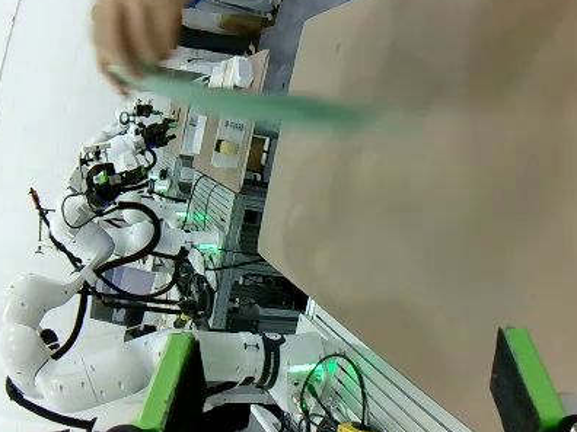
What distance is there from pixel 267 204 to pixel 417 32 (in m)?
0.636

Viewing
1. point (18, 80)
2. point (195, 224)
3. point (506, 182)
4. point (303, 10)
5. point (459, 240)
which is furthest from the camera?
point (18, 80)

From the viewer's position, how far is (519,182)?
1.777 feet

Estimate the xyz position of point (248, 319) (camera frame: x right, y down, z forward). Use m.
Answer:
(-0.192, 0.487, 2.459)

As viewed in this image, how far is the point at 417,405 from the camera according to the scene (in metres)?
0.849

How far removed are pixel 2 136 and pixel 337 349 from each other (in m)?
5.053

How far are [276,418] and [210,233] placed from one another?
1238mm

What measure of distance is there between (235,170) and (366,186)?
1392 millimetres

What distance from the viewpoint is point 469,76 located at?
644mm

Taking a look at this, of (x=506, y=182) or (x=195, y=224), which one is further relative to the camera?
(x=195, y=224)

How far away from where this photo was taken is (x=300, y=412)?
115.3cm

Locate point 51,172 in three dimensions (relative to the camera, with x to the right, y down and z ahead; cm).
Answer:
(-252.1, -44.4, 522.6)

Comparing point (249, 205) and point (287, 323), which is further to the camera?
point (287, 323)

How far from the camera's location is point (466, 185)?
2.047ft

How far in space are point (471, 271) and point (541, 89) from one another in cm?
22.7

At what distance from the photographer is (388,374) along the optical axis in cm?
95.1

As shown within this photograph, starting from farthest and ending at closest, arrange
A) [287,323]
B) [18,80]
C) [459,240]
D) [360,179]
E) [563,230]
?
[18,80] → [287,323] → [360,179] → [459,240] → [563,230]

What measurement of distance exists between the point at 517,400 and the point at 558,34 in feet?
1.709

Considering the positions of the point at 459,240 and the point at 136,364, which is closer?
the point at 459,240

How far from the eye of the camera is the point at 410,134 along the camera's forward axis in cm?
75.6

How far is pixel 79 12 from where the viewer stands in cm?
500.6

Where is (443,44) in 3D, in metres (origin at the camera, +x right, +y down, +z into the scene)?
(0.220, -0.247, 0.707)

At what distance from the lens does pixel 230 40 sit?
540.5 centimetres
